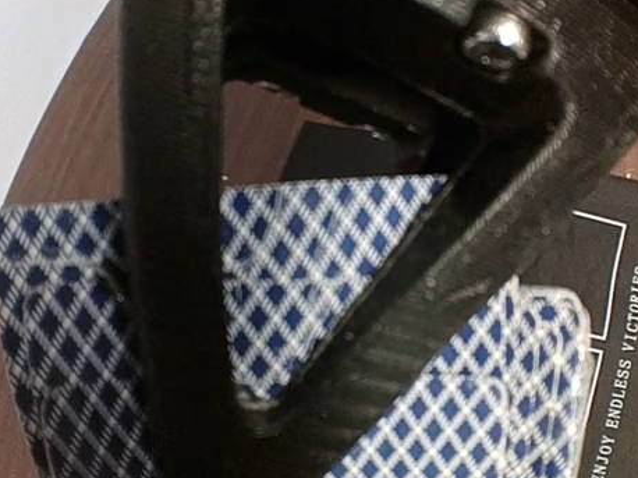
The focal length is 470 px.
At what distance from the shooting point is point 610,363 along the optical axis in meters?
0.222

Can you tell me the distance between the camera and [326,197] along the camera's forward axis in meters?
0.050

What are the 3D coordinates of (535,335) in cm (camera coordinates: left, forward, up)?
(-3.0, 5.9, -1.3)

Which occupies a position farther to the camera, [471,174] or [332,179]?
[332,179]

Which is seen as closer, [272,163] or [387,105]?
[387,105]

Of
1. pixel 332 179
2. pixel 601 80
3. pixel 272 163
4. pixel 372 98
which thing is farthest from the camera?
pixel 272 163

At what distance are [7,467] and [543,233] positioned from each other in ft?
1.574

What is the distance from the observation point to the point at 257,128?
352 mm

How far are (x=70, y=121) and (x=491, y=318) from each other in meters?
0.496

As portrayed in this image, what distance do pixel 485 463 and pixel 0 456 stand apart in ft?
1.535

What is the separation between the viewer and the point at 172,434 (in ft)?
0.157

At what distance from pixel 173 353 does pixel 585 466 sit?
0.844 ft

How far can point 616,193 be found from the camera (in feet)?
0.803

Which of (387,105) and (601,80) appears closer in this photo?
(601,80)

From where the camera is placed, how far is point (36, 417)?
0.168 ft

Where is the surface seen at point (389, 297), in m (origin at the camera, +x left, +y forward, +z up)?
(-0.007, 0.047, -0.006)

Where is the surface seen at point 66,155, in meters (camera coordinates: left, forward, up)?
(0.257, 0.424, 0.084)

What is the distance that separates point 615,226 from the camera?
24.1cm

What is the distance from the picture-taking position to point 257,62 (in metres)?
0.063

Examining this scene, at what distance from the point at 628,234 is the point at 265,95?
11.11 inches

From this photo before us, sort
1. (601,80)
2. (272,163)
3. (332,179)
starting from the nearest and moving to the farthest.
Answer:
1. (601,80)
2. (332,179)
3. (272,163)

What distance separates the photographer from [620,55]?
38 millimetres

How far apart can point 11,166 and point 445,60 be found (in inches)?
21.29
